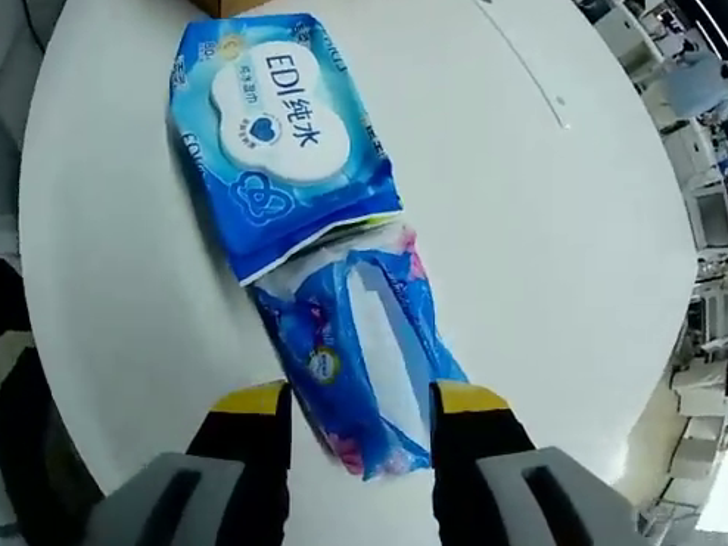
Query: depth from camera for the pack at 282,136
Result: It's about 6.1 inches away.
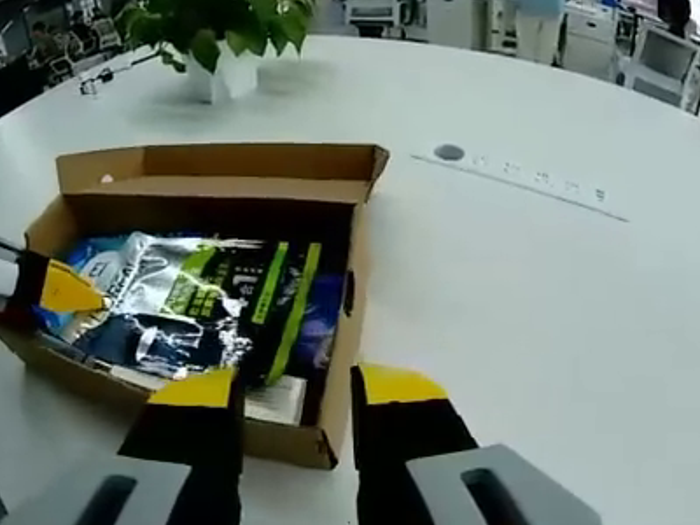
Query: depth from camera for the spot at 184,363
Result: It's about 7.4 inches away.
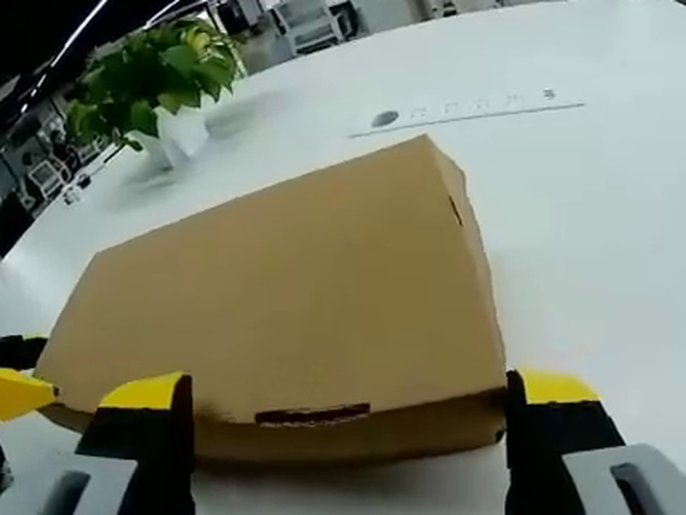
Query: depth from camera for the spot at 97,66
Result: It's about 18.4 inches away.
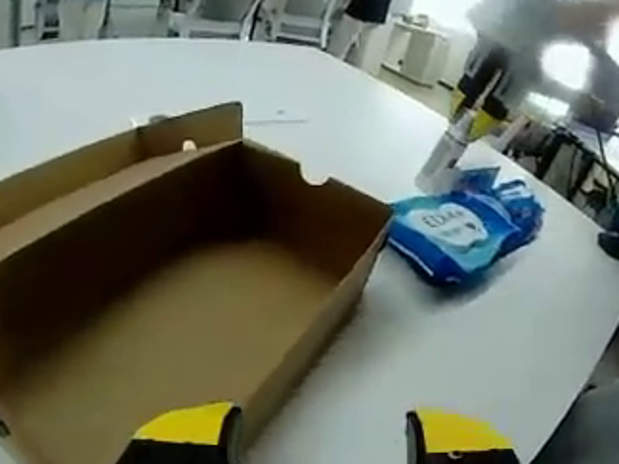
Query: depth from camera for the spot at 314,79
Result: It's about 35.6 inches away.
